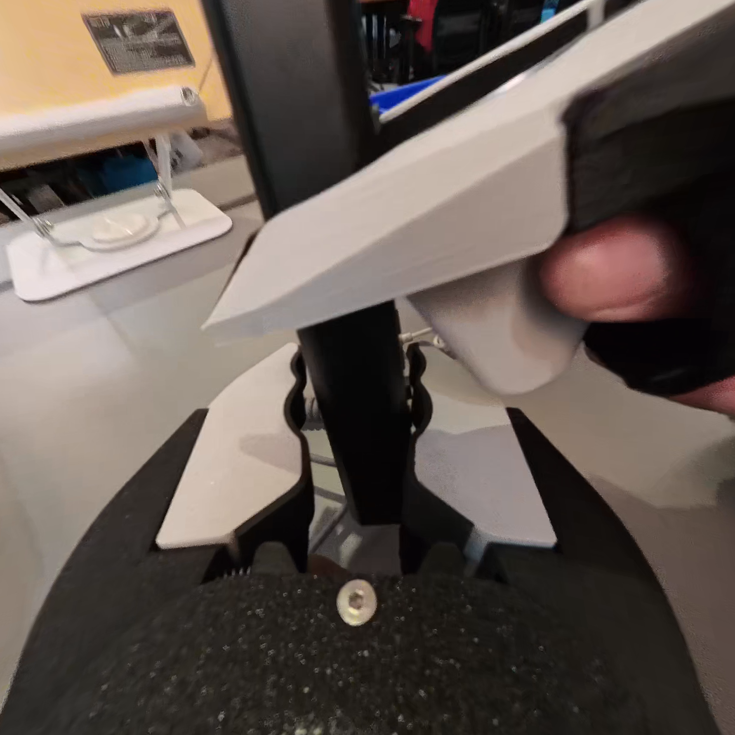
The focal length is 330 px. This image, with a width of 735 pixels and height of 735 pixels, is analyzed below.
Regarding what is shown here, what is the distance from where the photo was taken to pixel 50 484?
0.651 feet

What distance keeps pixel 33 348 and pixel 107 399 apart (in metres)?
0.108

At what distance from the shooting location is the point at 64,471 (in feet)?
0.670

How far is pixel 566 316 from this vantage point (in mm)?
67

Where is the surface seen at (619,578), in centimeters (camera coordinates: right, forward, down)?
(4.2, 5.6, 3.5)

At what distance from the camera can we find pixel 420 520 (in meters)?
0.071

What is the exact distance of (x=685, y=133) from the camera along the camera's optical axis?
0.115 feet

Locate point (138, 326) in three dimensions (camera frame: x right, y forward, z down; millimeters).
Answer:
(-202, 291, -37)

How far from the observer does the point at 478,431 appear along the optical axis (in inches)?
3.34

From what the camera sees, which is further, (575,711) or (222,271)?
(222,271)

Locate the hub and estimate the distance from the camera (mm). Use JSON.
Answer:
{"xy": [352, 425], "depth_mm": 93}

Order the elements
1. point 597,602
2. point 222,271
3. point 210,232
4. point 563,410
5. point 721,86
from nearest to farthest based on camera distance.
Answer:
1. point 721,86
2. point 597,602
3. point 563,410
4. point 222,271
5. point 210,232

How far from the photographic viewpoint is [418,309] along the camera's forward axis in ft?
0.206

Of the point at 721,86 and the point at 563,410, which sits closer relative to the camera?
the point at 721,86

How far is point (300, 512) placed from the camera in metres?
0.071

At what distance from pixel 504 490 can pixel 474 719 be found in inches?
1.51

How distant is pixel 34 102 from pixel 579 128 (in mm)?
387

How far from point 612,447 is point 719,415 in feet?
0.258
